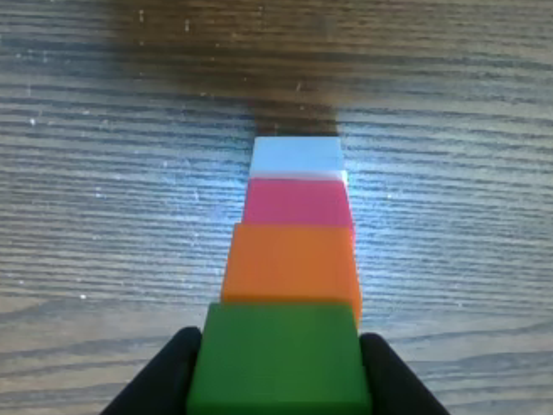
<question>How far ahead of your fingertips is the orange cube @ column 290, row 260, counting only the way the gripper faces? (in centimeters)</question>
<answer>~1.6 cm.</answer>
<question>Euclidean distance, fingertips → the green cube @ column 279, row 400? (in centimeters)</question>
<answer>~2.2 cm.</answer>
